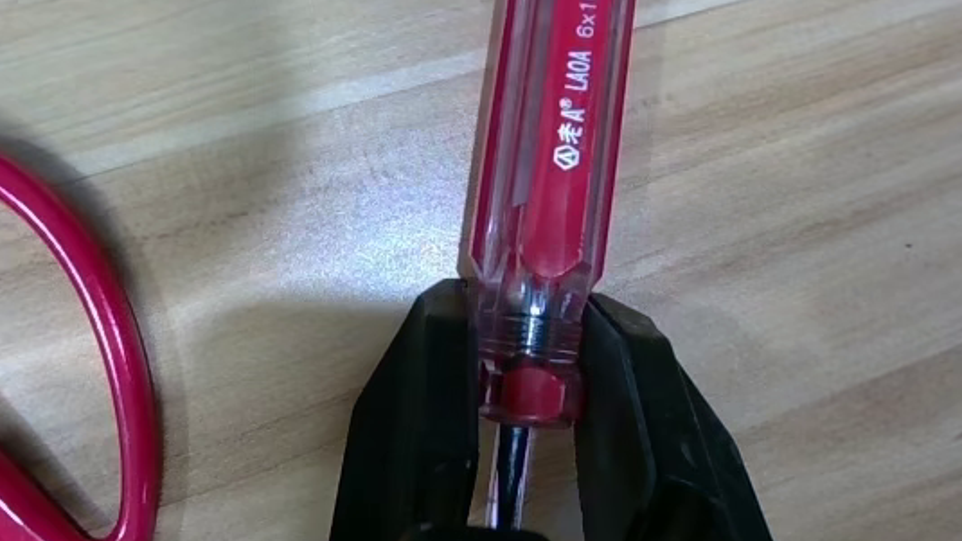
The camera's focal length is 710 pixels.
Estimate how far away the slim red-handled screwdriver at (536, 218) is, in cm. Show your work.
Actual span ≈ 2.1 cm
Edge pixels: (476, 211), (606, 228)
Apparent span = sqrt((606 - 476)^2 + (228 - 211)^2) = 131 px
Depth = focal length * actual span / apparent span = 710 * 2.1 / 131 = 11.4 cm
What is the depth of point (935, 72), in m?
0.140
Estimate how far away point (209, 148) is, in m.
0.123
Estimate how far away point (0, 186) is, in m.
0.111
